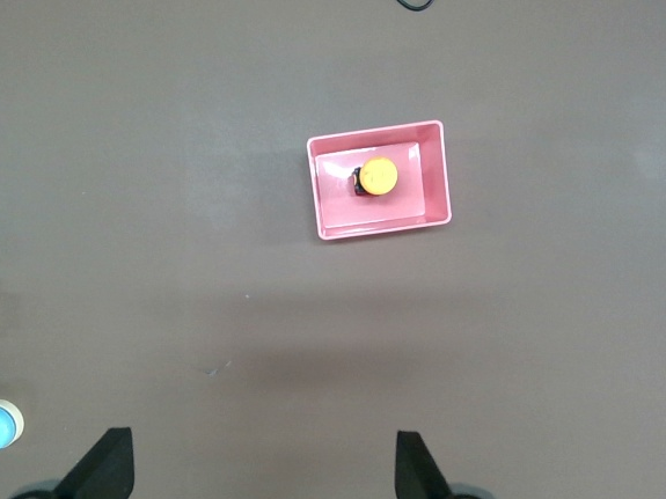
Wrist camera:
Prompt: Find the depth of the pink bin seen at (417, 203). (in inches) Return JSON.
Response: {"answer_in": 21}

Prompt: Find the depth of the yellow button seen at (379, 173). (in inches) Return JSON.
Response: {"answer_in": 18}

Prompt: How distant is the pink bin seen at (417, 203) from the yellow button seen at (379, 173), in inches? Return JSON.
Response: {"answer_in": 4}

Prompt: Is the breadth of the yellow button seen at (379, 173) smaller than 0.7in? Return JSON.
Response: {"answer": false}

